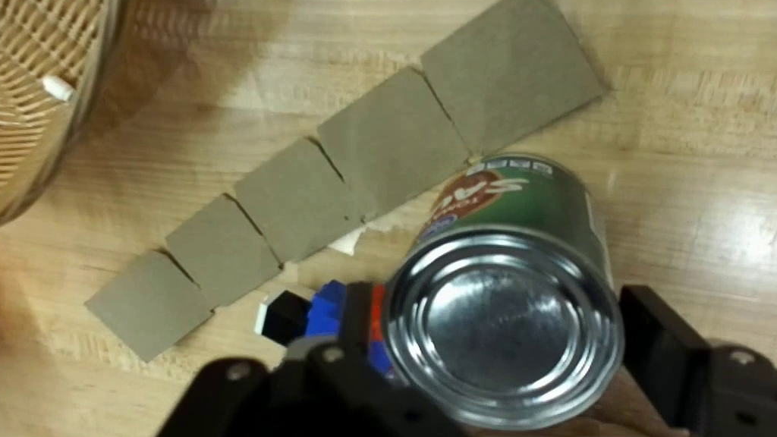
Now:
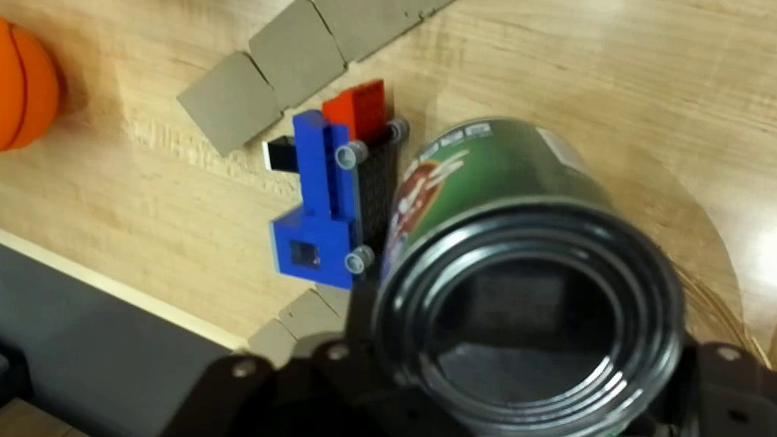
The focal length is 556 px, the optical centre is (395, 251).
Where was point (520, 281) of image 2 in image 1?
moved
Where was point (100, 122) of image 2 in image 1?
[14, 338]
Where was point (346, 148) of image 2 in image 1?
hidden
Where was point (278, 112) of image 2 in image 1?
[207, 311]
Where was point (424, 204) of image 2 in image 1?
moved
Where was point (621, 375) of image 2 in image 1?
moved
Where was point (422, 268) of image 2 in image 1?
moved
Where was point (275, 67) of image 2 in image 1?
[198, 263]
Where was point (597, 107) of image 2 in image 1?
hidden
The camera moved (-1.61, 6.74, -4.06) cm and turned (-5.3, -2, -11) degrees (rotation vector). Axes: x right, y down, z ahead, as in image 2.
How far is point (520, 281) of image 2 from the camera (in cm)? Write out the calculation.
Same point in image 1: it moved, so can't triangulate
Estimated depth ≈ 12.4 cm
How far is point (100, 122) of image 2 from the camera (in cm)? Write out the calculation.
Same point in image 1: (14, 338)
Lens distortion: small
With the camera's turn undone = (14, 338) rotated by (5.3, 2, 11) degrees = (39, 215)
Disparity in y = 215 - 122 = 93 px
Pixels from centre = 215 - 251 = -36 px
Depth = (focal length * move down - pixels from centre * move ahead) / disparity = (556 * 6.74 - (-36) * (-4.06)) / 93 = (3747.44 - 146.16) / 93 = 3601.28 / 93 = 38.7 cm
